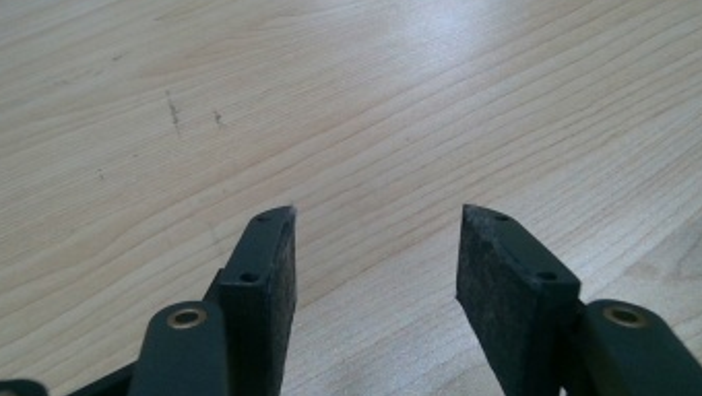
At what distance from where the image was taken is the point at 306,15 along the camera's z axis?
0.273 metres

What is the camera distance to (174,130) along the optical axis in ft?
0.746

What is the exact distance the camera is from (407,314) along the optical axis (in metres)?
0.155

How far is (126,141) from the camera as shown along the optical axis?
0.228 m

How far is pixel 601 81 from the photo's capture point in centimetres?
21.0

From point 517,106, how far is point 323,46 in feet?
0.362

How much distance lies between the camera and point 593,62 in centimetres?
21.8

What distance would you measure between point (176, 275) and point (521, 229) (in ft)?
0.450

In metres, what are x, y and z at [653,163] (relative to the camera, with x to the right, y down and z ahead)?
(0.118, -0.013, 0.180)

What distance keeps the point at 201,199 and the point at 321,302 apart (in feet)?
0.252

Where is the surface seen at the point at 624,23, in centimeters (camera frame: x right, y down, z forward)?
(13.6, -8.7, 23.2)

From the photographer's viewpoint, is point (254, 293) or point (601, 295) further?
point (601, 295)

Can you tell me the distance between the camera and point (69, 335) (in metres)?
0.166

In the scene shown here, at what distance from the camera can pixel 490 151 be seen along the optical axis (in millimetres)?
194

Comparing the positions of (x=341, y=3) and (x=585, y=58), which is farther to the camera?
(x=341, y=3)

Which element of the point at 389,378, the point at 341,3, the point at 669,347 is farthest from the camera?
the point at 341,3

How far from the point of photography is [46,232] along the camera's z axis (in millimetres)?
199

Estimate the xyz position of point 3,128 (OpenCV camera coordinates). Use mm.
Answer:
(-199, -40, 248)

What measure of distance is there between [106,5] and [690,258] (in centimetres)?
36.8

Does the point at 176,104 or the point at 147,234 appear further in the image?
the point at 176,104

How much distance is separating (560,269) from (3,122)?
11.80 inches

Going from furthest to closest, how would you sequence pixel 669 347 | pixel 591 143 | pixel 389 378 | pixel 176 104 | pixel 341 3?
pixel 341 3 > pixel 176 104 > pixel 591 143 > pixel 389 378 > pixel 669 347

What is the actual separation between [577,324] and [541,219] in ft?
0.348
